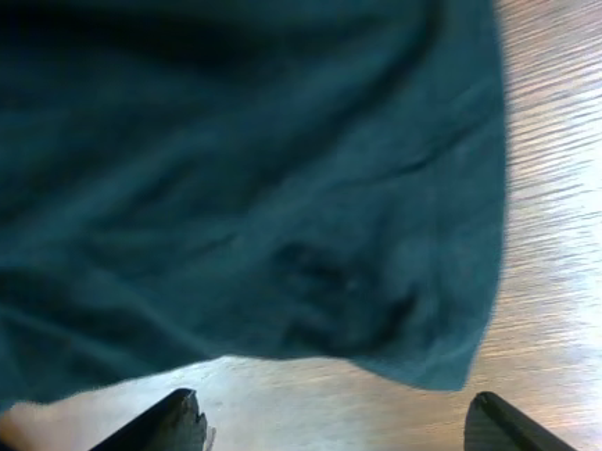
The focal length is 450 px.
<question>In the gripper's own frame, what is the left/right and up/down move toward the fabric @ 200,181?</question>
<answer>You'd move 5.2 centimeters left and 2.2 centimeters up.</answer>
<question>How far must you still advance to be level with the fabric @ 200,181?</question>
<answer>9.8 centimeters forward.</answer>
